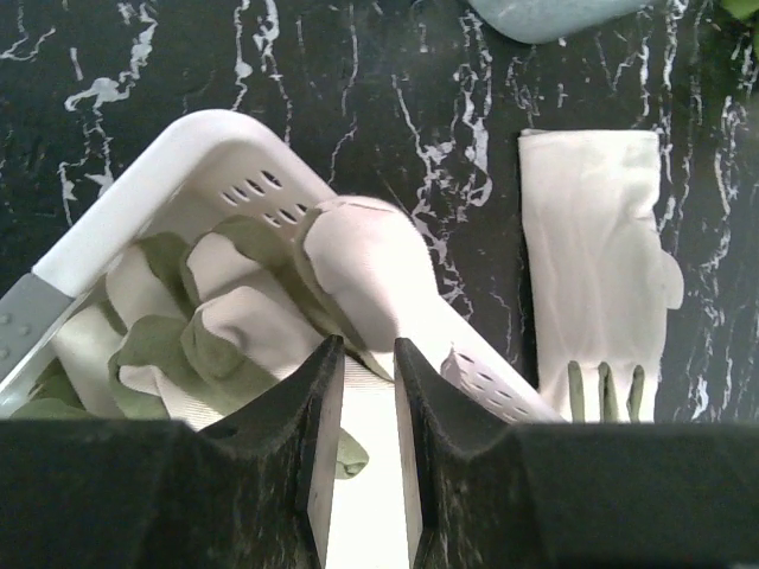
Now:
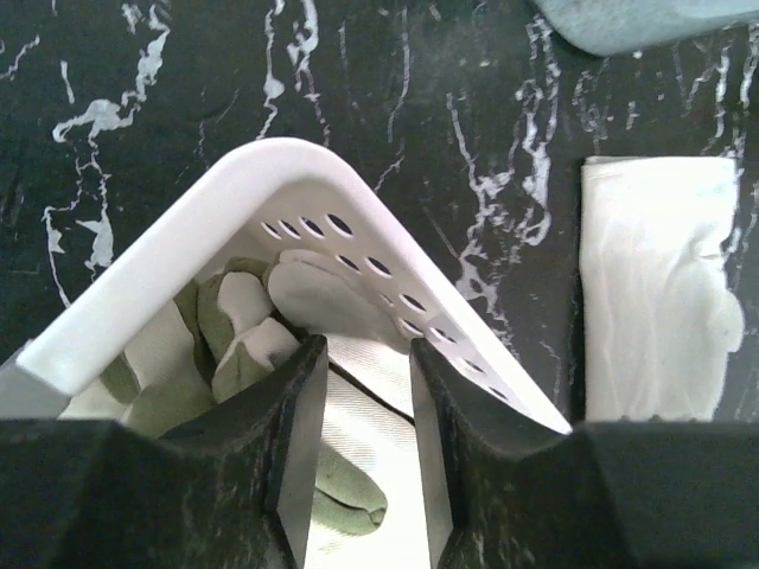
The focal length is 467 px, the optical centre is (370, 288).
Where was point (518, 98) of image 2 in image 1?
[456, 79]
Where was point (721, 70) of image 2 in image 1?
[643, 57]
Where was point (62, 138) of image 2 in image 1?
[73, 107]
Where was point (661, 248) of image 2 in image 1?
[597, 211]
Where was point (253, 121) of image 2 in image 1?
[227, 96]
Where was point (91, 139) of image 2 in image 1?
[96, 109]
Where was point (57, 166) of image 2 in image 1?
[69, 130]
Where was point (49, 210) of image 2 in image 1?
[63, 165]
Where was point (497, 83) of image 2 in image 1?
[436, 66]
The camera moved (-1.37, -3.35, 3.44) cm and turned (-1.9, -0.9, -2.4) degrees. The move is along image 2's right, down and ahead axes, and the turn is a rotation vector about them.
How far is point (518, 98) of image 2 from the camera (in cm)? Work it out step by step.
Match in image 1: (456, 79)
Lens distortion: small
With the camera's turn undone = (456, 79) rotated by (1.9, 0.9, 2.4) degrees = (474, 63)
Parallax in x = 474 - 518 = -44 px
Pixels from centre = 474 - 370 = 104 px
Depth = (focal length * move right - pixels from centre * move ahead) / parallax = (467 * (-1.37) - 104 * 3.44) / (-44) = (-639.79 - 357.76) / (-44) = -997.55 / (-44) = 22.7 cm
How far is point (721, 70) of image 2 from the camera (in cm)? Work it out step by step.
Match in image 1: (643, 57)
Lens distortion: small
With the camera's turn undone = (643, 57) rotated by (1.9, 0.9, 2.4) degrees = (668, 47)
Parallax in x = 668 - 721 = -53 px
Pixels from centre = 668 - 370 = 298 px
Depth = (focal length * move right - pixels from centre * move ahead) / parallax = (467 * (-1.37) - 298 * 3.44) / (-53) = (-639.79 - 1025.12) / (-53) = -1664.91 / (-53) = 31.4 cm
